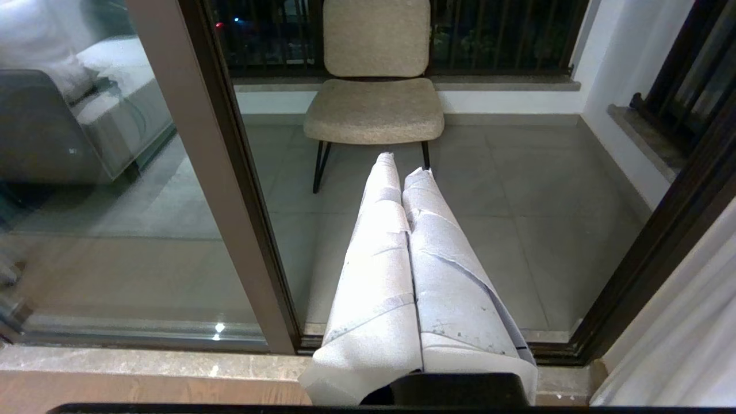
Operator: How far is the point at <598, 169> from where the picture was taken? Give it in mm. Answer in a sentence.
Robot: From where the picture was taken, the point at <598, 169> is about 1966 mm away.
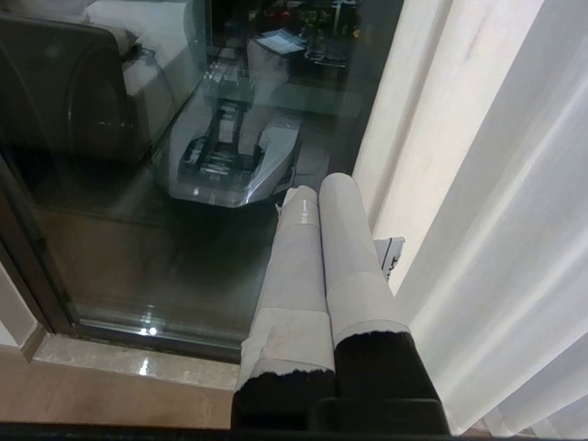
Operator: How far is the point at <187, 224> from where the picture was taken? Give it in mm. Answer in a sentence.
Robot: From where the picture was taken, the point at <187, 224> is about 868 mm away.
